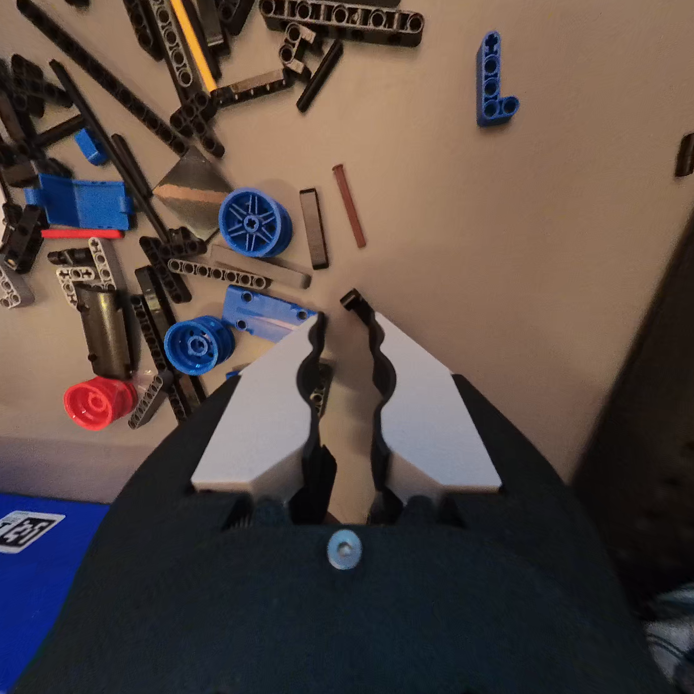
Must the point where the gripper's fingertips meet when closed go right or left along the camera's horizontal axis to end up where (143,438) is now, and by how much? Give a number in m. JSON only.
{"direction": "left", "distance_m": 0.141}

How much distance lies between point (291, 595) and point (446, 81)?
0.19 metres

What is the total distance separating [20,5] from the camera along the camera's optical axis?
0.13 m

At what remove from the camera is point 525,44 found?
0.13 metres

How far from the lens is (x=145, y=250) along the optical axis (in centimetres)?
15.8

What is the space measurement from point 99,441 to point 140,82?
21.9 cm

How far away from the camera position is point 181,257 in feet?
0.53

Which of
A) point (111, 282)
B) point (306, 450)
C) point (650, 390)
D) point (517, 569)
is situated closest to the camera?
point (517, 569)

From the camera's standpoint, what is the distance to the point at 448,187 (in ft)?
0.47

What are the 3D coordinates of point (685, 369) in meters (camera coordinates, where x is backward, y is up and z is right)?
(-0.138, -0.011, 0.160)

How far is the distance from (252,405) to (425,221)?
124 mm

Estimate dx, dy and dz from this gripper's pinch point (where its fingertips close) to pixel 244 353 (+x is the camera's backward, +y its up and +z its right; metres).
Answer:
(-0.026, -0.020, -0.062)

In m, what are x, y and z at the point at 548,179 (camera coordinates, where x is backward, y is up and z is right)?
(-0.138, 0.079, 0.095)

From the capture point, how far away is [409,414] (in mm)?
80

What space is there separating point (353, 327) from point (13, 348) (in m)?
0.23

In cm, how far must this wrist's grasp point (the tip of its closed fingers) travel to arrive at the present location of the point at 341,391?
5.0

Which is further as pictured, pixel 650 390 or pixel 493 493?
pixel 650 390

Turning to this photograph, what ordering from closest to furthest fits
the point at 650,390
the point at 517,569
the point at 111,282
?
the point at 517,569
the point at 650,390
the point at 111,282

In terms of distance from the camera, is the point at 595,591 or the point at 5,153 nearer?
the point at 595,591

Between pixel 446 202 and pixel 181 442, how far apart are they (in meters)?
0.15

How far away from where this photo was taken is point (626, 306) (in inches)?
5.85

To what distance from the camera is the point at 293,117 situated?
5.57 inches

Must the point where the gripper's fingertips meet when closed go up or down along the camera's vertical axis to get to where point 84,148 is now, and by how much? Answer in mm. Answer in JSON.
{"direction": "up", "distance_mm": 85}

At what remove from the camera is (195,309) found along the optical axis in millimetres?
173

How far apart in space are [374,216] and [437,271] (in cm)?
4.3

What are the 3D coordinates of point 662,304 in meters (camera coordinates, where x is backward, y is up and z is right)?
(-0.140, 0.020, 0.152)

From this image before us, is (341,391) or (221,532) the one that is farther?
(341,391)
